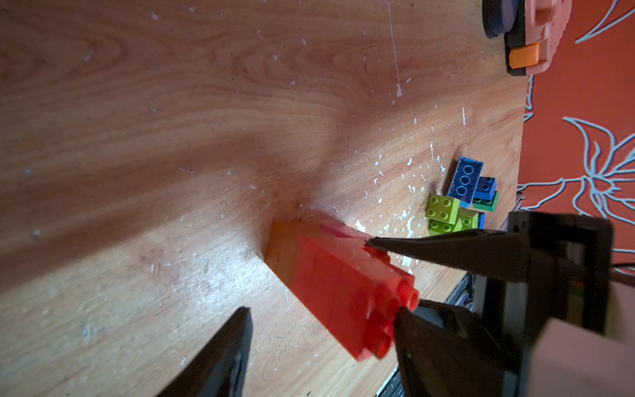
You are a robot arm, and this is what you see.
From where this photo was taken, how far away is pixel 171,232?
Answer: 0.124 meters.
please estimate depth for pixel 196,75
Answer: 0.120 meters.
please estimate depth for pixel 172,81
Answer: 0.114 meters.
